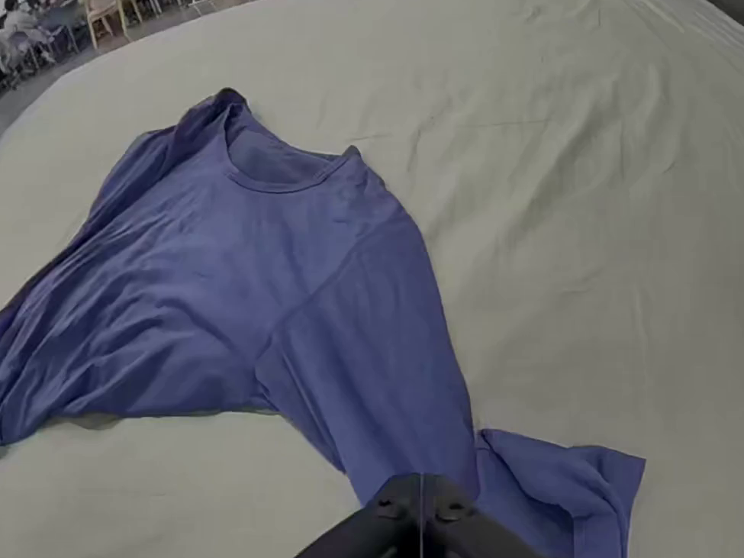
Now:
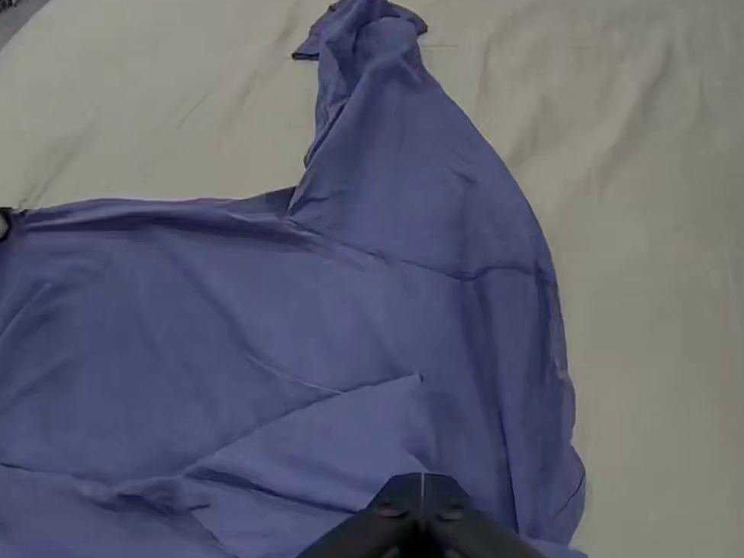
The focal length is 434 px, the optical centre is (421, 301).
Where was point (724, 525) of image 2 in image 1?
[644, 550]
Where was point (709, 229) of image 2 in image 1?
[620, 274]
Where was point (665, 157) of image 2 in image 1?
[579, 213]
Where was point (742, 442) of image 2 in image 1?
[658, 469]
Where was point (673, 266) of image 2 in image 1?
[582, 313]
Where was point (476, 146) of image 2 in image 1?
[402, 225]
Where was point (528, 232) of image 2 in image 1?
[442, 297]
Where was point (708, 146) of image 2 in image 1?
[624, 196]
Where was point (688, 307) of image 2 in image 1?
[597, 349]
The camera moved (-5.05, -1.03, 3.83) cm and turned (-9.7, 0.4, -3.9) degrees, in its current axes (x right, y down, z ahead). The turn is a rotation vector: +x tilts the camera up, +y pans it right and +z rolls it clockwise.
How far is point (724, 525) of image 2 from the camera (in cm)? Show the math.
In image 1: (644, 550)
Lens distortion: too large to triangulate
Estimated depth ≈ 17.6 cm
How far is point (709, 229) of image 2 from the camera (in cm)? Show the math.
In image 1: (620, 274)
Lens distortion: too large to triangulate
Estimated depth ≈ 25.4 cm
